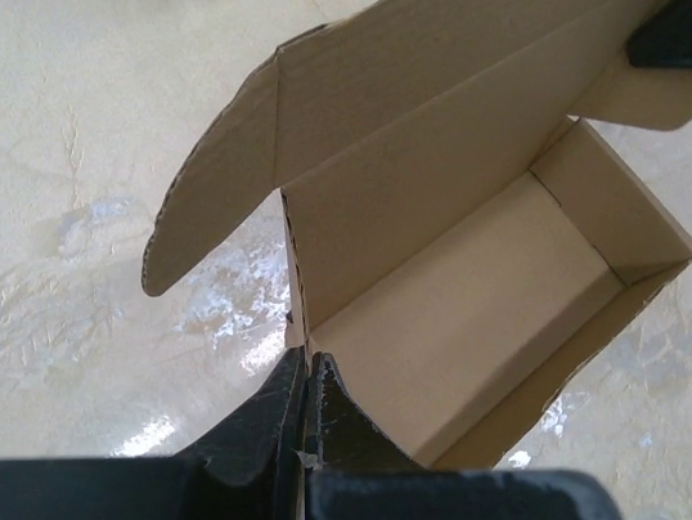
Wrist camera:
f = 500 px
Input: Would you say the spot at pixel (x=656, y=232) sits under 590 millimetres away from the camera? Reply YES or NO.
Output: YES.
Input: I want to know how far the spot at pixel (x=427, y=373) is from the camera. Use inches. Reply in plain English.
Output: The distance from the camera to the spot at pixel (x=427, y=373) is 10.1 inches.
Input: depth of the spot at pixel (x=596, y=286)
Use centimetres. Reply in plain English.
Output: The distance from the camera to the spot at pixel (x=596, y=286) is 28.4 centimetres.
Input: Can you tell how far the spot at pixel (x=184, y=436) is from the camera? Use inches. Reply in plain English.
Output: The spot at pixel (x=184, y=436) appears at a camera distance of 9.4 inches.
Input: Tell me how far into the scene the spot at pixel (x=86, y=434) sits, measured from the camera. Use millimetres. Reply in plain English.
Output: The distance from the camera to the spot at pixel (x=86, y=434) is 235 millimetres.
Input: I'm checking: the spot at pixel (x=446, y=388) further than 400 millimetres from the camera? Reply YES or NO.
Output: NO.
